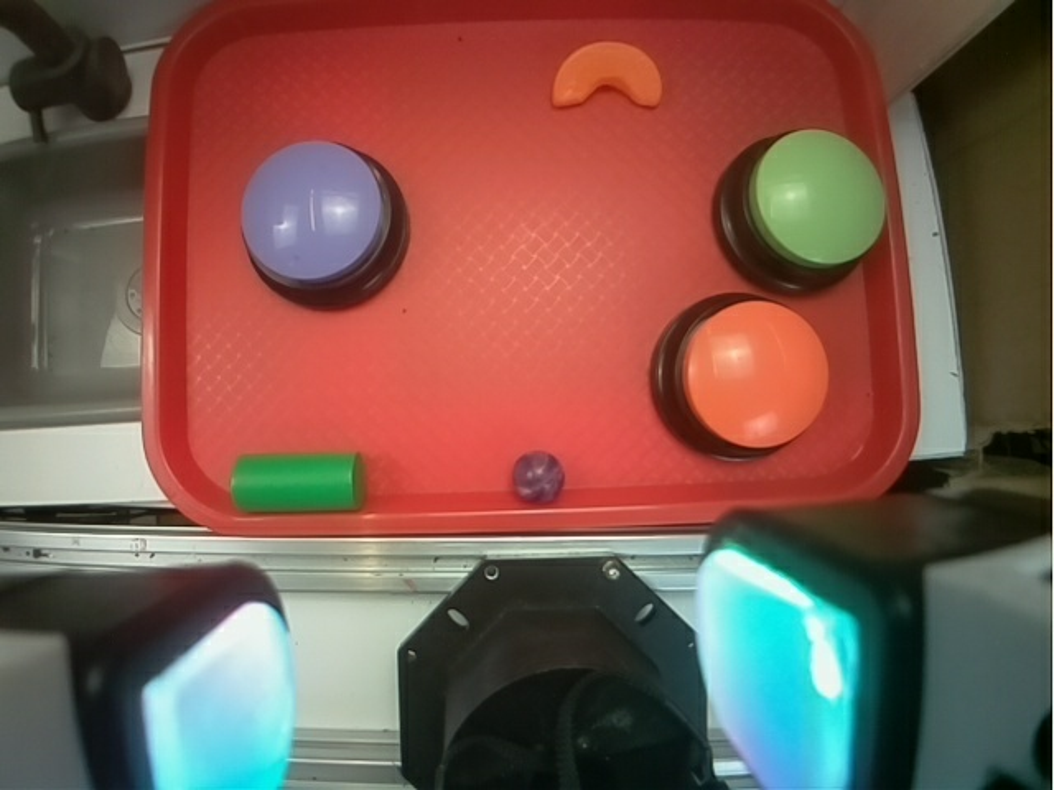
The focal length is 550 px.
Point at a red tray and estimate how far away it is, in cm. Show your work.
Pixel: (562, 237)
Edge pixels: (147, 267), (906, 267)
Apparent span = 906 - 147 = 759 px
True span: about 40.4 cm
Distance from the camera = focal length * true span / apparent span = 550 * 40.4 / 759 = 29.3 cm
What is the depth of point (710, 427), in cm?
25.7
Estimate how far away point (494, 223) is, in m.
0.293
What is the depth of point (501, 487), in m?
0.286
